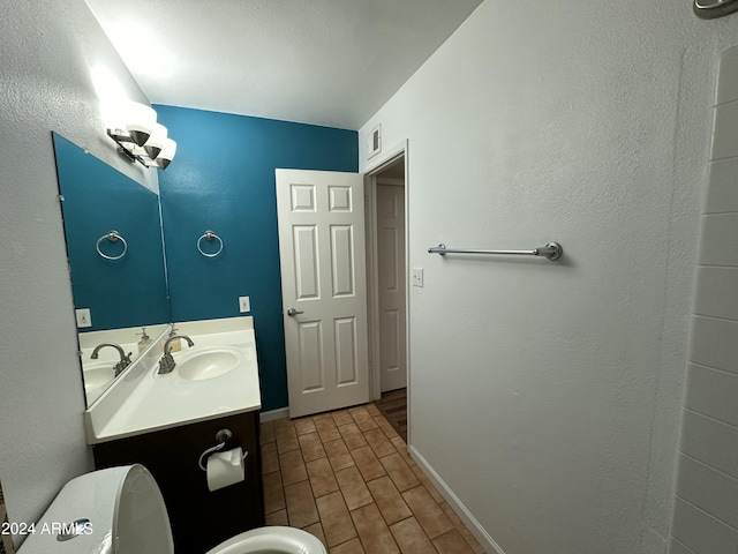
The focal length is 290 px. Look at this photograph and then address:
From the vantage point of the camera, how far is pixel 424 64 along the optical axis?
1547 millimetres

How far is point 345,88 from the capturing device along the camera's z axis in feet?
5.86

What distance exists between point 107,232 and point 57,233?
0.37 meters

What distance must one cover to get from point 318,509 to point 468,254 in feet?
5.01

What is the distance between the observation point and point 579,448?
920 mm

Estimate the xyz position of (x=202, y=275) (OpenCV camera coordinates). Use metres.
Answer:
(-1.21, -0.01, 2.13)

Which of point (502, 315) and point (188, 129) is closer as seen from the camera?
point (502, 315)

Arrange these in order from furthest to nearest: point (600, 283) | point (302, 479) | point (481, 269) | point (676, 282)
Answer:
point (302, 479) > point (481, 269) > point (600, 283) > point (676, 282)

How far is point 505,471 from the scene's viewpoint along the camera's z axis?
121cm

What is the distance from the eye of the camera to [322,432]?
221 centimetres

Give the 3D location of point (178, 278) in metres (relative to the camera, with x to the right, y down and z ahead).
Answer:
(-1.35, 0.01, 2.07)

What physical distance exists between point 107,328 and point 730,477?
73.6 inches

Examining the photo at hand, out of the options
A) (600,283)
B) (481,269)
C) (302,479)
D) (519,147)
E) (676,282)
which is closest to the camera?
(676,282)

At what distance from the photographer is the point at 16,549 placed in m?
0.61

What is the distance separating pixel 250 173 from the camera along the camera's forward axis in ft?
7.18

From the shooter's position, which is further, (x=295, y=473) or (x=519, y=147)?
(x=295, y=473)

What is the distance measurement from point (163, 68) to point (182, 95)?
28 cm

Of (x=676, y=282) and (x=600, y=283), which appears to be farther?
(x=600, y=283)

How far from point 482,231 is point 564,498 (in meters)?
0.98

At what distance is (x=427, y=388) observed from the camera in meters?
1.73

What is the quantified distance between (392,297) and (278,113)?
1.74 meters

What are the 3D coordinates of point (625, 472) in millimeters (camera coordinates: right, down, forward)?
(703, 535, 805)

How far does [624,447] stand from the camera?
2.64 ft
